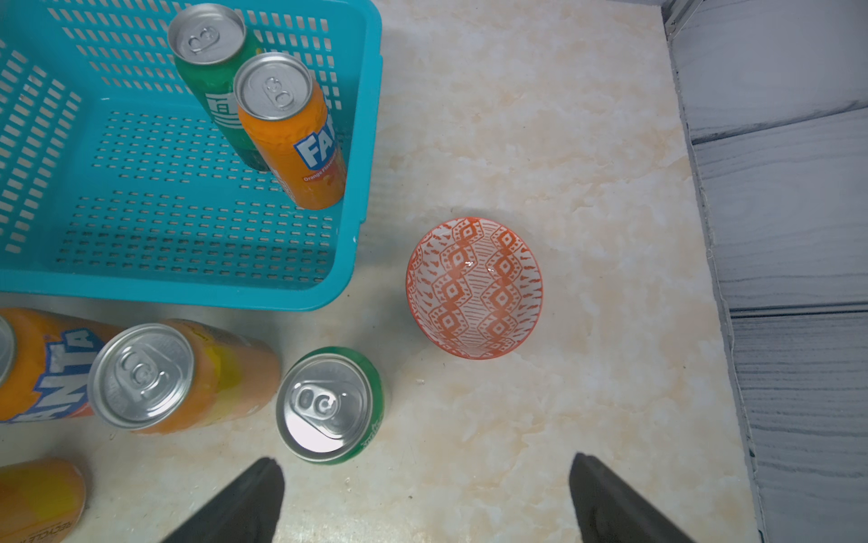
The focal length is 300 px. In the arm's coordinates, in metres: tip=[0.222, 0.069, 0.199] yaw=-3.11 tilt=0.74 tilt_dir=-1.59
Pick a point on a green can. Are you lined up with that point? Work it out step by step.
Green can: at (330, 394)
Where the gripper would land if lowered straight down: (419, 409)
Gap right in the image ≈ -0.053 m
Gap up in the image ≈ 0.015 m
Image right, in the arm's axes = (cos(yaw), sin(yaw)) = (cos(-3.11), sin(-3.11)) = (-1.000, -0.032)
Image up, in the arm's axes = (-sin(yaw), cos(yaw)) = (0.032, -1.000)
Move = gap right × image right + gap up × image up = -0.053 × (-1.000, -0.032) + 0.015 × (0.032, -1.000) = (0.053, -0.013) m
Target = tip + move = (0.222, 0.069) + (0.053, -0.013) = (0.275, 0.056) m
Length of the move = √(0.053² + (-0.013)²) = 0.055 m
Lined up (within 0.02 m)? 0.055 ≥ 0.02, so no
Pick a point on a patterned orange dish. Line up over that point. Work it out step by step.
Patterned orange dish: at (474, 279)
Where the gripper would land if lowered straight down: (419, 409)
Gap right in the image ≈ 0.053 m
Gap up in the image ≈ 0.112 m
Image right, in the arm's axes = (cos(yaw), sin(yaw)) = (cos(-3.11), sin(-3.11)) = (-1.000, -0.032)
Image up, in the arm's axes = (-sin(yaw), cos(yaw)) = (0.032, -1.000)
Move = gap right × image right + gap up × image up = 0.053 × (-1.000, -0.032) + 0.112 × (0.032, -1.000) = (-0.049, -0.114) m
Target = tip + move = (0.222, 0.069) + (-0.049, -0.114) = (0.173, -0.045) m
Length of the move = √((-0.049)² + (-0.114)²) = 0.124 m
Lined up already (within 0.02 m)? 0.124 ≥ 0.02, so no
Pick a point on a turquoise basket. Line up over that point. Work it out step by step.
Turquoise basket: at (137, 213)
Where the gripper would land if lowered straight down: (419, 409)
Gap right in the image ≈ -0.285 m
Gap up in the image ≈ 0.169 m
Image right, in the arm's axes = (cos(yaw), sin(yaw)) = (cos(-3.11), sin(-3.11)) = (-1.000, -0.032)
Image up, in the arm's axes = (-sin(yaw), cos(yaw)) = (0.032, -1.000)
Move = gap right × image right + gap up × image up = -0.285 × (-1.000, -0.032) + 0.169 × (0.032, -1.000) = (0.290, -0.160) m
Target = tip + move = (0.222, 0.069) + (0.290, -0.160) = (0.512, -0.091) m
Length of the move = √(0.290² + (-0.160)²) = 0.331 m
Lined up already (within 0.02 m)? 0.331 ≥ 0.02, so no
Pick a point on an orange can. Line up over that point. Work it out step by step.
Orange can: at (285, 116)
Where the gripper would land if lowered straight down: (419, 409)
Gap right in the image ≈ -0.097 m
Gap up in the image ≈ 0.184 m
Image right, in the arm's axes = (cos(yaw), sin(yaw)) = (cos(-3.11), sin(-3.11)) = (-1.000, -0.032)
Image up, in the arm's axes = (-sin(yaw), cos(yaw)) = (0.032, -1.000)
Move = gap right × image right + gap up × image up = -0.097 × (-1.000, -0.032) + 0.184 × (0.032, -1.000) = (0.103, -0.181) m
Target = tip + move = (0.222, 0.069) + (0.103, -0.181) = (0.325, -0.112) m
Length of the move = √(0.103² + (-0.181)²) = 0.208 m
Lined up already (within 0.02 m)? 0.208 ≥ 0.02, so no
